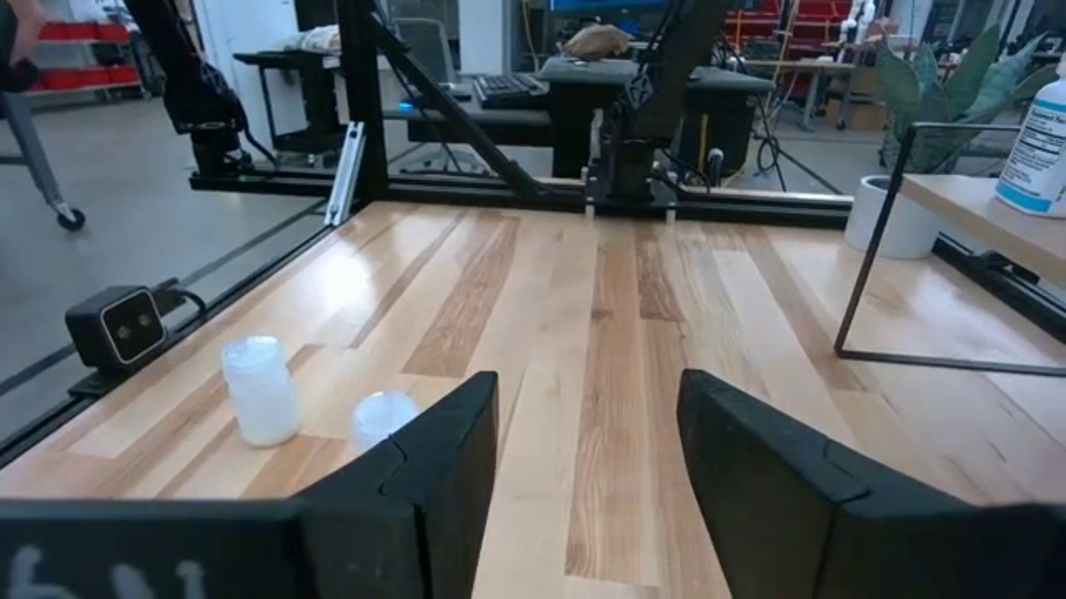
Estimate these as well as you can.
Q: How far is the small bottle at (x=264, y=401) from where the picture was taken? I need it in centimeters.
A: about 31.0 cm
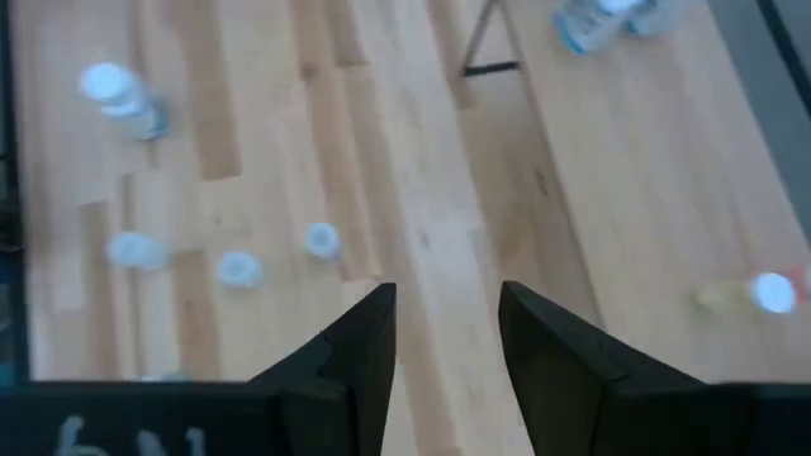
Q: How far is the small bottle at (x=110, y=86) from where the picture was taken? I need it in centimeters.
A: about 39.6 cm
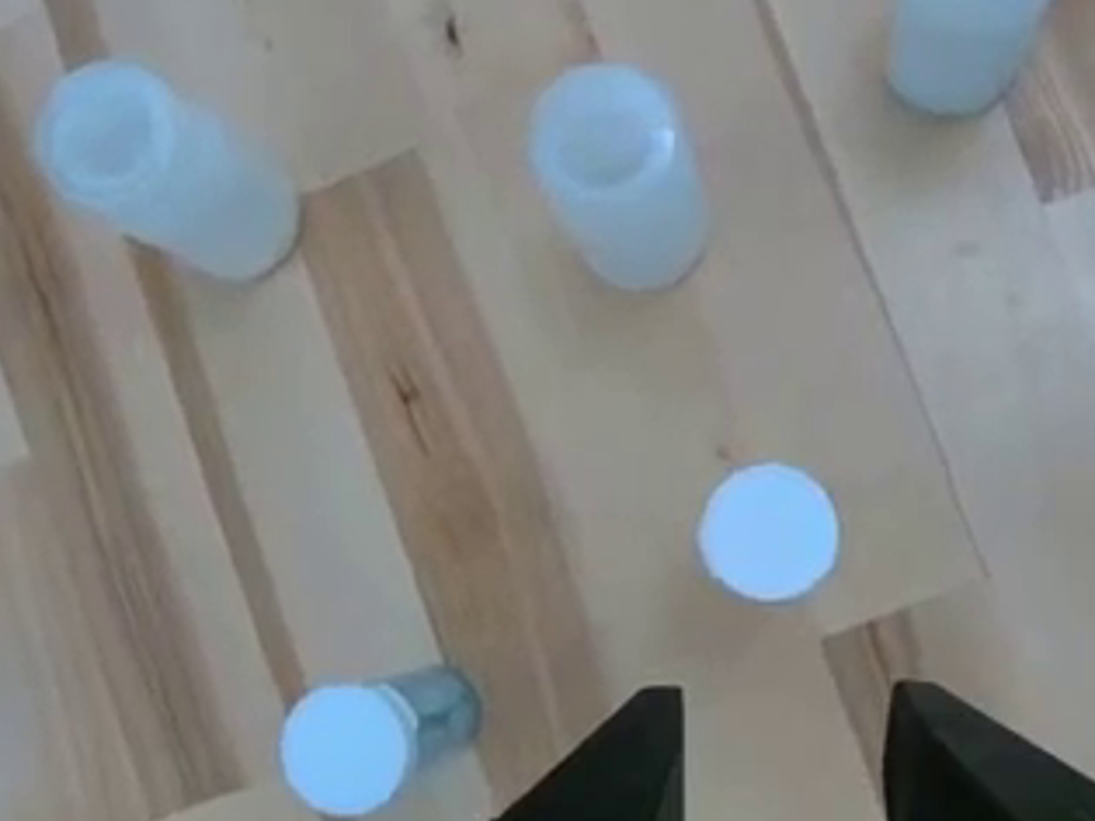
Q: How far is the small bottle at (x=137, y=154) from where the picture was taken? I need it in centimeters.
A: about 23.4 cm
